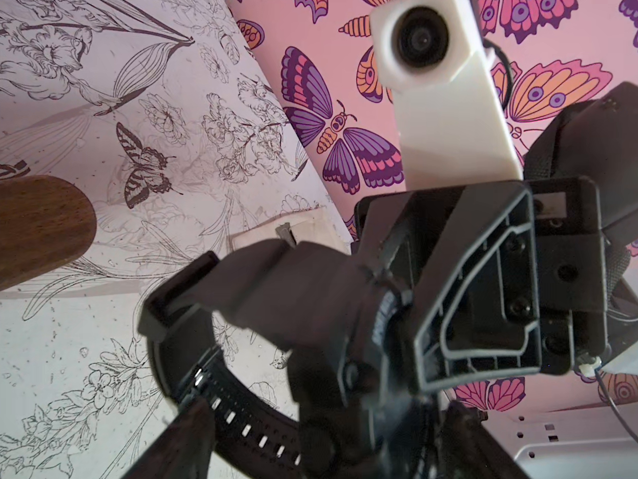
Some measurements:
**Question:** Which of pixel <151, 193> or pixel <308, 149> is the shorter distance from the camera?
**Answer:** Pixel <151, 193>

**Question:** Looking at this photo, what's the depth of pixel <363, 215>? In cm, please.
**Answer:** 17.4 centimeters

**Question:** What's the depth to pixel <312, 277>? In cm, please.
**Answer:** 8.0 centimeters

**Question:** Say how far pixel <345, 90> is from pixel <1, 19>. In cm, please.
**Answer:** 47.7 centimeters

